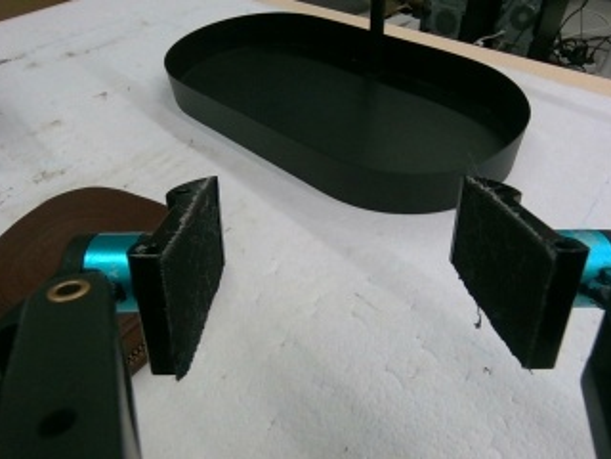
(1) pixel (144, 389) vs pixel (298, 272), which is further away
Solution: Pixel (298, 272)
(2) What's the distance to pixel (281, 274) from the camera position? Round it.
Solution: 0.21 m
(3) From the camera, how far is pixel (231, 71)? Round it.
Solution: 0.38 m
